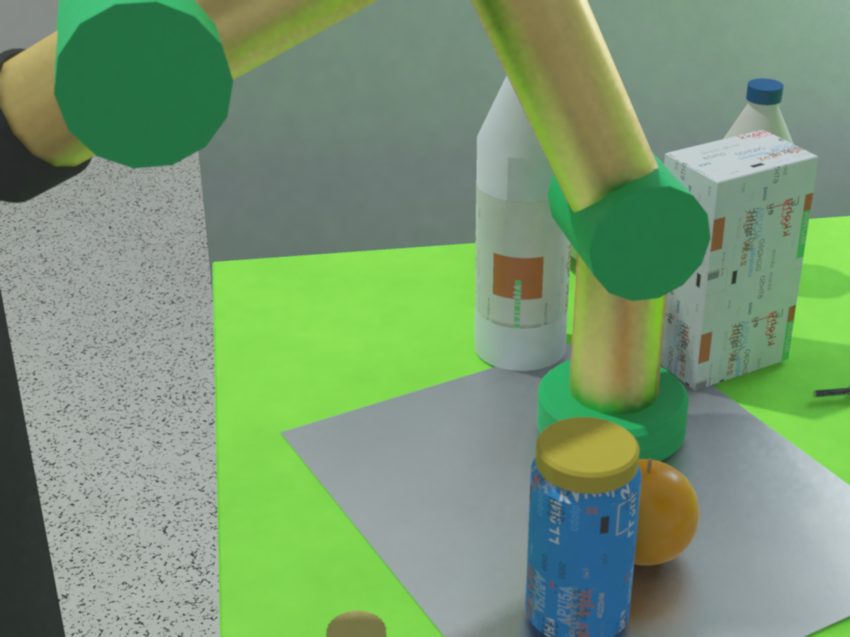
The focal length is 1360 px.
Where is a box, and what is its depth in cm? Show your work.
Position in the image: (741, 257)
Endpoints: (738, 375), (741, 134)
Apparent span = sqrt((741 - 738)**2 + (375 - 134)**2) = 241 px
Actual span ~ 19.1 cm
Distance from the camera = focal length * actual span / apparent span = 1360 * 19.1 / 241 = 107.8 cm
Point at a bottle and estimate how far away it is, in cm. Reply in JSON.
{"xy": [517, 245], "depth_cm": 104.1}
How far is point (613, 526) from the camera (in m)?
0.776
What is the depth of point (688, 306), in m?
1.048
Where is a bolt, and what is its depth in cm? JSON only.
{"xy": [831, 392], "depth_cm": 105.7}
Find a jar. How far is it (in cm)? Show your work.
Position in the image: (582, 528)
Endpoints: (528, 525), (636, 529)
Apparent span = sqrt((636 - 528)**2 + (529 - 525)**2) = 108 px
Actual span ~ 6.3 cm
Distance from the camera = focal length * actual span / apparent span = 1360 * 6.3 / 108 = 79.3 cm
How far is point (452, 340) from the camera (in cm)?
114.4
